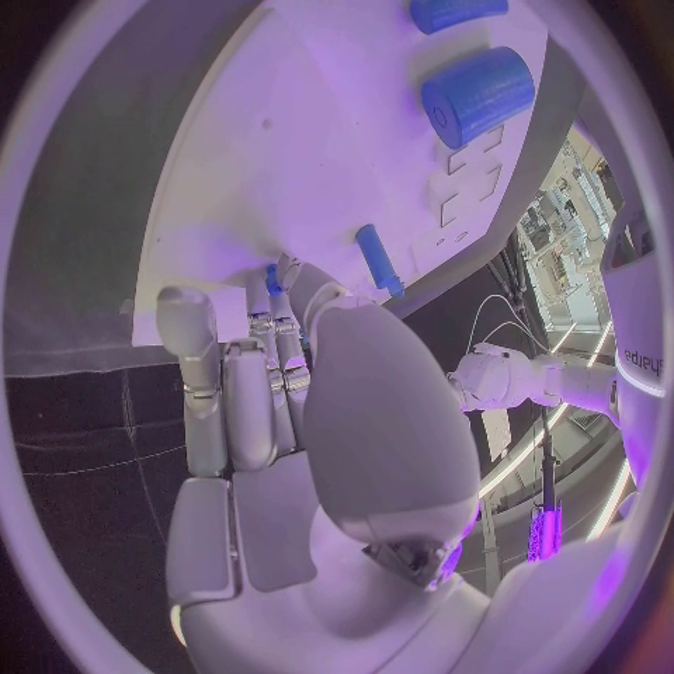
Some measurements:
how far past the small blue pin @ x=274, y=280 is the surface at x=483, y=246, depth-wise The depth gap between the small blue pin @ x=274, y=280 and the farther surface at x=483, y=246 is 8.9 inches.
distance from camera to the surface at x=368, y=157? From the lens, the surface at x=368, y=157 is about 3.6 inches away.
How far away does the surface at x=468, y=270 sit from the point where this was shot? Measured from the camera, the surface at x=468, y=270 is 20.1 inches away.
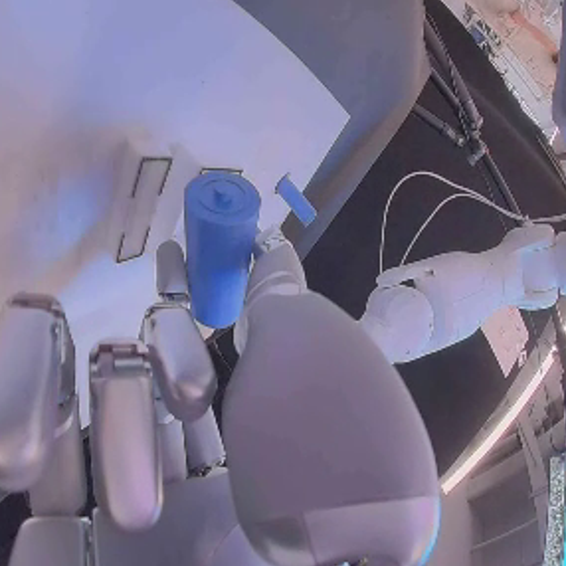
how far past the surface at x=121, y=56 is the surface at x=143, y=274, depth-wise The depth gap between the surface at x=121, y=56 and the farther surface at x=143, y=274 is 4.0 inches.
distance from camera to the surface at x=268, y=22? From the lens, the surface at x=268, y=22 is about 4.8 inches away.
How far away does the surface at x=54, y=285 sit from the point where this was shot? Measured from the camera, the surface at x=54, y=285 is 4.3 inches away.
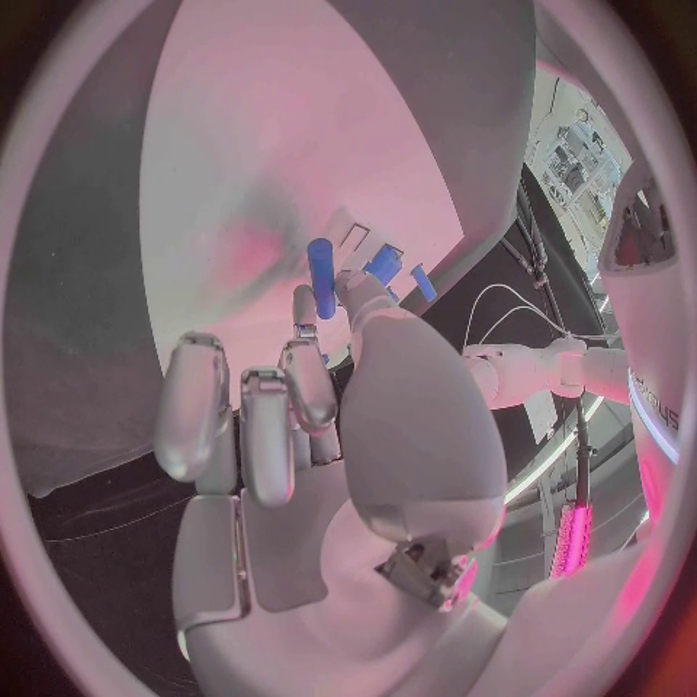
how far past the surface at x=302, y=244 is the surface at x=485, y=267, depth-wise The depth gap between the surface at x=302, y=244 and the farther surface at x=485, y=267 is 18.2 inches.
distance from camera to the surface at x=298, y=183? From the lens, the surface at x=298, y=183 is about 3.4 inches away.
How far away does the surface at x=231, y=359 sit from the point where this was shot? Measured from the camera, the surface at x=231, y=359 is 6.9 inches away.
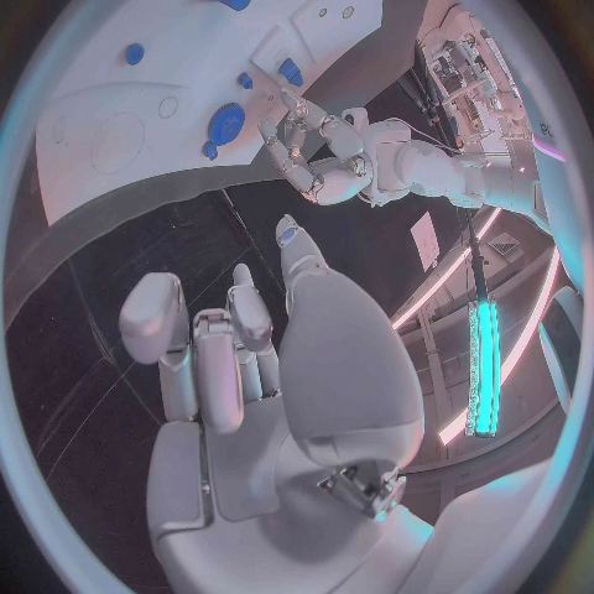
how far past the surface at x=151, y=204 is the surface at x=348, y=255, depth-wise The depth gap between the surface at x=151, y=204 and the farther surface at x=348, y=255 is 30.1 inches.
distance from camera to the surface at x=344, y=207? From the lens, the surface at x=344, y=207 is about 34.2 inches away.
How far away does the surface at x=214, y=266 sit from the point where this was shot? Measured from the camera, the surface at x=214, y=266 is 29.9 inches away.
